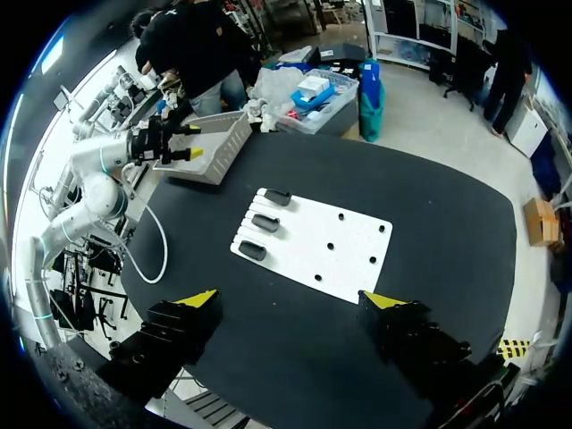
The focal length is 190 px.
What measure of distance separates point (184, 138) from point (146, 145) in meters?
0.355

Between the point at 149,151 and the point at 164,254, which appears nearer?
the point at 149,151

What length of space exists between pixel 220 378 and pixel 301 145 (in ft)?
1.988

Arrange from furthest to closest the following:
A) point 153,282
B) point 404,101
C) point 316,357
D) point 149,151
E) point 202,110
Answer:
point 404,101 > point 202,110 > point 153,282 > point 149,151 > point 316,357

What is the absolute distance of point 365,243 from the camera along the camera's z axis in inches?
12.52

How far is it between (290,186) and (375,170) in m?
0.196

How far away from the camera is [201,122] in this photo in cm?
58.1

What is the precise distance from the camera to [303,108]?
648mm

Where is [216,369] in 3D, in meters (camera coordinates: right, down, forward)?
(-0.165, 0.326, 0.307)

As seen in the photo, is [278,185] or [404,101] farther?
[404,101]

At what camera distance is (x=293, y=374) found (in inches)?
10.68

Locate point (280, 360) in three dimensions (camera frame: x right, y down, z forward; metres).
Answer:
(-0.019, 0.258, 0.289)

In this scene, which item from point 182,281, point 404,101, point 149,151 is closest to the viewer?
point 149,151

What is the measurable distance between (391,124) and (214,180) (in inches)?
62.62

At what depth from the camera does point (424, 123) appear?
124.0cm

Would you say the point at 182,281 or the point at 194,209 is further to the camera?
the point at 194,209

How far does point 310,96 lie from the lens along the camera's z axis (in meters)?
0.632

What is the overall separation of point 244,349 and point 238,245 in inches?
8.79

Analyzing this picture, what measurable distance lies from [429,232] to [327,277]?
0.720 feet

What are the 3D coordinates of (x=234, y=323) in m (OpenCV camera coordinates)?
(-0.114, 0.204, 0.340)

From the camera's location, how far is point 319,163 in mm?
422

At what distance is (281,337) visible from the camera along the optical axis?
30.6 cm

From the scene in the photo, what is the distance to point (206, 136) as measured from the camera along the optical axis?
0.627 meters
